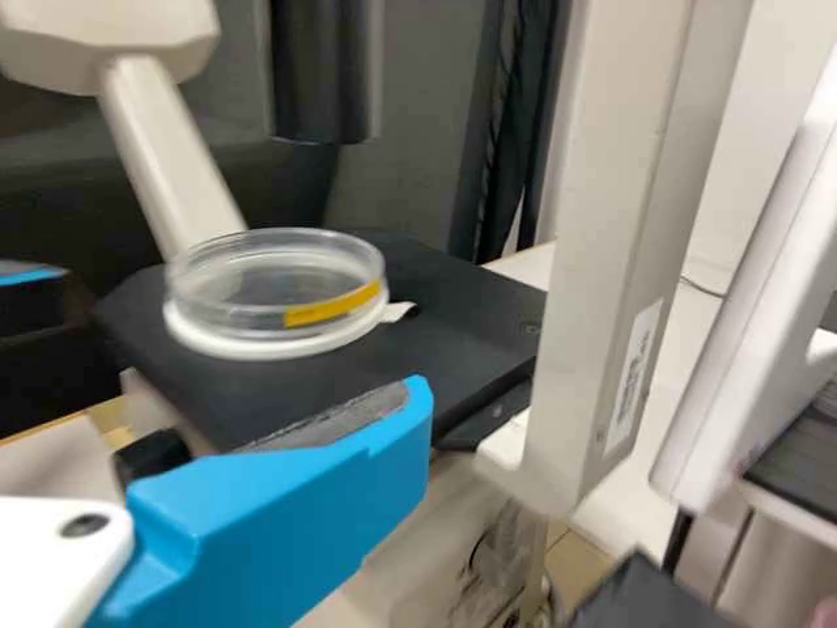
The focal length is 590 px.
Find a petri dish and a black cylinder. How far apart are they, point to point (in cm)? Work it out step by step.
Petri dish: pixel (259, 293), depth: about 25.5 cm
Black cylinder: pixel (327, 42), depth: about 21.5 cm
Offset across the image: about 9.6 cm
Depth offset = 25.5 - 21.5 = 4.0 cm
Distance = sqrt(offset across the image^2 + depth offset^2) = sqrt(9.6^2 + 4.0^2) = 10.4 cm
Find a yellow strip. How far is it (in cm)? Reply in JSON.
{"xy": [304, 314], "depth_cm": 23.7}
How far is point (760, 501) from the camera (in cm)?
21.3
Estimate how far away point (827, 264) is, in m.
0.18
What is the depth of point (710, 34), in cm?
13.5
